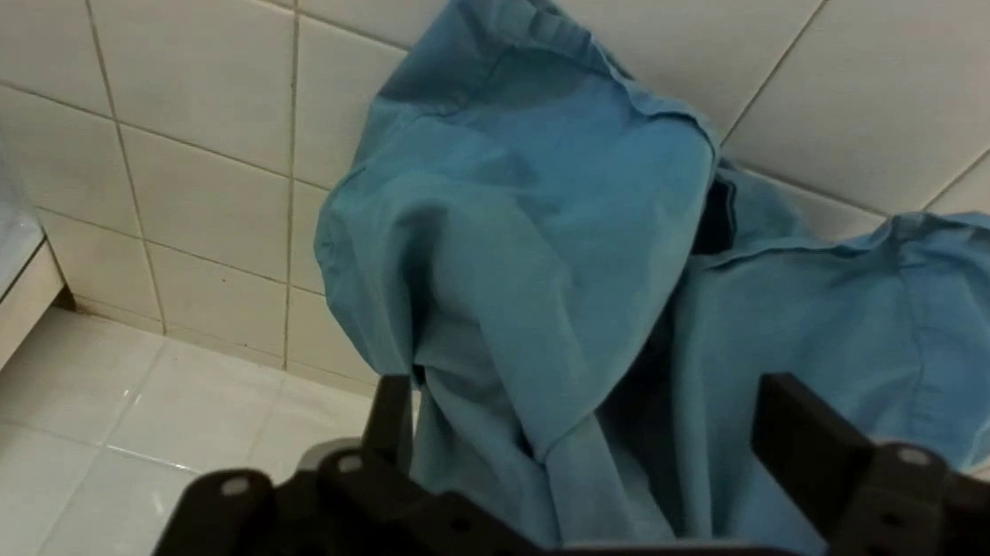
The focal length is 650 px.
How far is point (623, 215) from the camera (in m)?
0.24
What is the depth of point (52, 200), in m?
0.48
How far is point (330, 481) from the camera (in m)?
0.11
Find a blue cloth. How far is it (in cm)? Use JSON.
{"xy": [524, 242], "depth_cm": 23.2}
